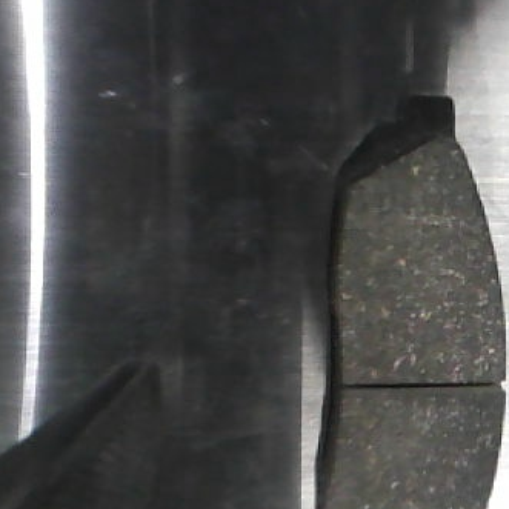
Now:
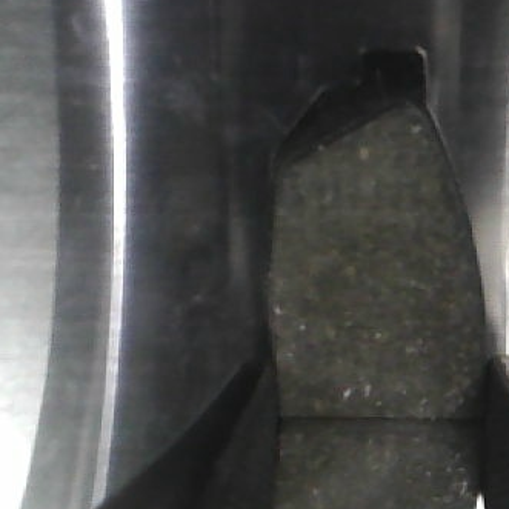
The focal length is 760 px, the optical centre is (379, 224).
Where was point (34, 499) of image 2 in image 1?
hidden
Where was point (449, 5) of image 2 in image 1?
[444, 67]
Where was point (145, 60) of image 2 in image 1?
[208, 108]
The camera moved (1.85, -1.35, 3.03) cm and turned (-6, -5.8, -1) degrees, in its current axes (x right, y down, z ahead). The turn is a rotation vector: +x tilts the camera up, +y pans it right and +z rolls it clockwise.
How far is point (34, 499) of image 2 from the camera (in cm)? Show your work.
Match in image 1: hidden, so can't triangulate
Depth ≈ 13.5 cm
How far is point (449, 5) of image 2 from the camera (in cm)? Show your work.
Match in image 1: (444, 67)
Lens distortion: small
Corrected for the turn = (444, 67) rotated by (6, 5.8, 1) degrees = (529, -19)
Shift in x = 529 − 449 = 80 px
Pixels from centre = 529 − 379 = 150 px
Depth = (focal length × move right − pixels from centre × move ahead) / shift = (760 × 1.85 − 150 × 3.03) / 80 = (1406 − 454.5) / 80 = 951.5 / 80 = 11.9 cm
